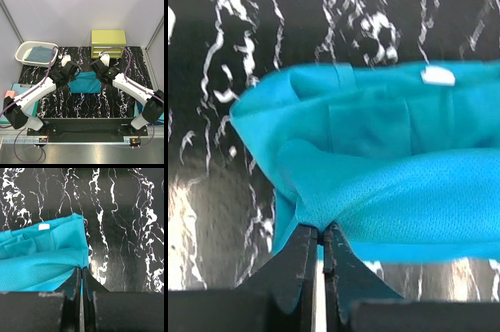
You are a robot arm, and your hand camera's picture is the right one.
- Now determine: the teal t-shirt @ column 424, row 190 or pixel column 254, row 32, which is farther from the camera? Tell me briefly.
- Probably pixel column 254, row 32.
- What is the depth value of pixel column 193, row 150? Roughly is fine. Tell me briefly.
- Its depth is about 33 centimetres.
- How much depth separates pixel column 363, row 202 from pixel column 452, row 270? Roughly is fine. Tell me briefly.
- Something like 21 centimetres.
- Compute the norm of the vector from the teal t-shirt @ column 424, row 190 to pixel column 254, row 32. Roughly is fine. Tell me briefly.
- Looks like 24 centimetres.
- Give me the range from the camera to pixel column 326, row 77. Roughly is fine. Tell me briefly.
- 33 centimetres from the camera.
- Under 23 centimetres from the camera, pixel column 168, row 76? (Y/N)
- N
- How far does pixel column 170, row 176 lie from the point of view of this shot? Roughly is fine. Tell me briefly.
- 32 centimetres or so.
